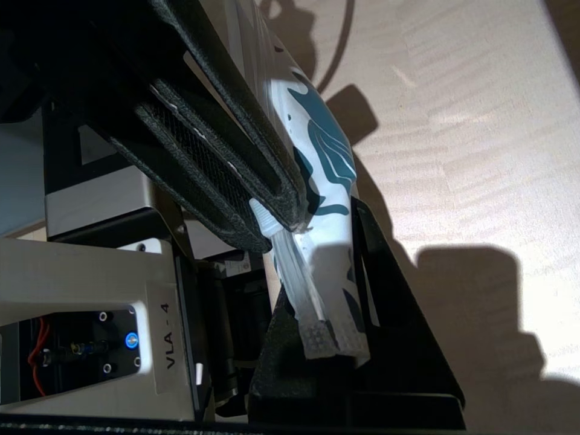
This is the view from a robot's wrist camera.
Q: What's the z-distance of the surface at (x=493, y=115) from the camera?
[A] 13 cm
[B] 22 cm
A: B
Q: I need the depth offset of the surface at (x=497, y=229) relative to the zip strip at (x=331, y=338), please.
[A] 5 cm
[B] 13 cm
[C] 3 cm
[D] 8 cm
A: B
Q: Which has the larger depth value, the surface at (x=92, y=259) or the surface at (x=573, y=261)?
[A] the surface at (x=573, y=261)
[B] the surface at (x=92, y=259)
A: B
Q: Depth of the surface at (x=313, y=211) from the viewer?
[A] 7 cm
[B] 5 cm
[C] 3 cm
[D] 10 cm
A: D
Q: For this image, determine the depth of the surface at (x=567, y=205).
[A] 19 cm
[B] 37 cm
A: A
Q: Guess how far the surface at (x=530, y=97) is from the lens.
[A] 21 cm
[B] 119 cm
[C] 37 cm
[D] 67 cm
A: A
Q: The surface at (x=530, y=97) is how far from the zip strip at (x=331, y=338)?
[A] 58 cm
[B] 35 cm
[C] 21 cm
[D] 96 cm
A: C
Q: Please compute the straight-line distance between the surface at (x=573, y=261) and the surface at (x=92, y=259).
[A] 32 cm
[B] 55 cm
A: A
